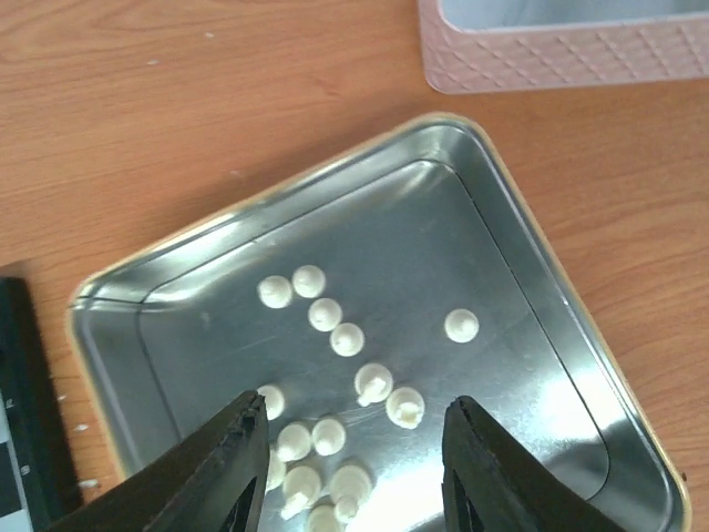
camera range to the pink tin at <564, 49>: 0.197 meters.
the silver tin at <522, 288> distance to camera: 0.210 meters.
vertical error from the tool axis to the pink tin at <564, 49>, wrist view: Up by 0.069 meters.
the silver tin at <522, 288> left-right relation to gripper: Right.
the pink tin at <564, 49> horizontal offset from tool tip: Right by 0.093 meters.
